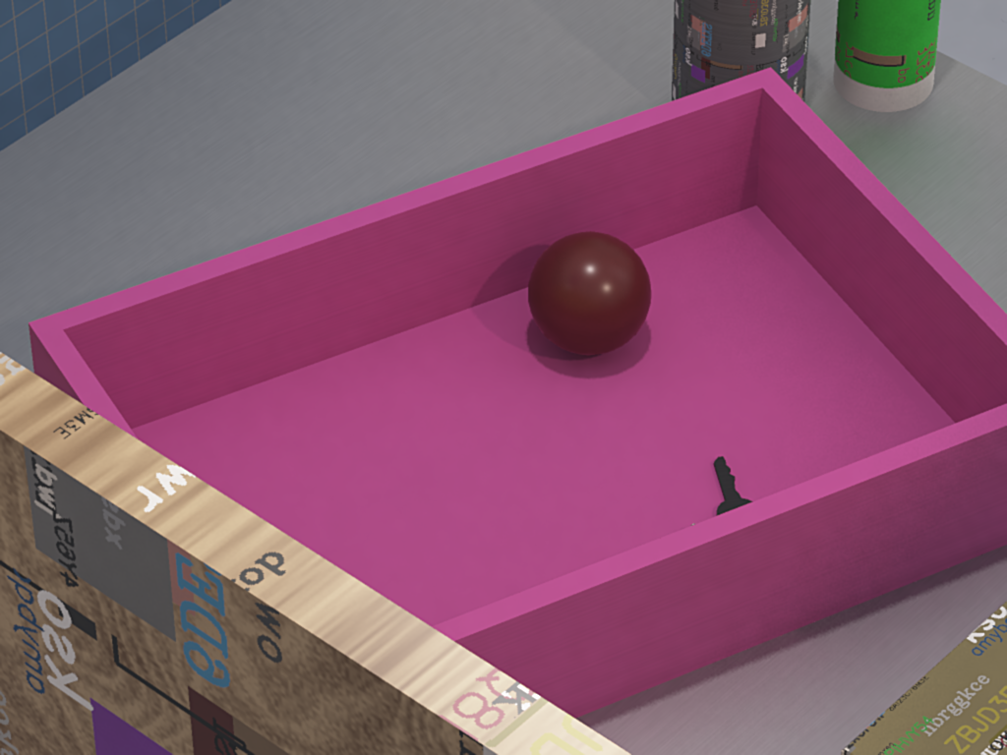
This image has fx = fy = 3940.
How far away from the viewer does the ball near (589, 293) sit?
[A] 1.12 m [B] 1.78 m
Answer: [B] 1.78 m
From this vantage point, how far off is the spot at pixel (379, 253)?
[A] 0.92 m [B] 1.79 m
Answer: [B] 1.79 m
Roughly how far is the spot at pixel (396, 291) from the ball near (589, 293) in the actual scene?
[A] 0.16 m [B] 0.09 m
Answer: [B] 0.09 m
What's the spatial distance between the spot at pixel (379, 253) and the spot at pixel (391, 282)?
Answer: 0.02 m
